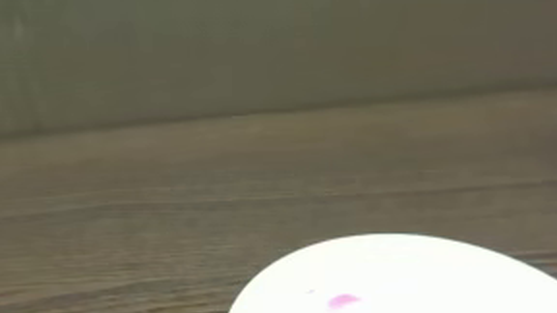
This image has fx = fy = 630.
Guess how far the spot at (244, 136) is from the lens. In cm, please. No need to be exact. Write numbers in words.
Fifty-nine centimetres
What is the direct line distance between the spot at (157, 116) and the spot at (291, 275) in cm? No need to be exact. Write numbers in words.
Thirty-one centimetres
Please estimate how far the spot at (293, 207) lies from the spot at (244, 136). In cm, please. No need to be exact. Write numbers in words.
Thirteen centimetres
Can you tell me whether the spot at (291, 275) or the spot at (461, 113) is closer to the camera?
The spot at (291, 275)
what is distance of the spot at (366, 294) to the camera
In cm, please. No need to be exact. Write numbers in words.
Thirty-six centimetres
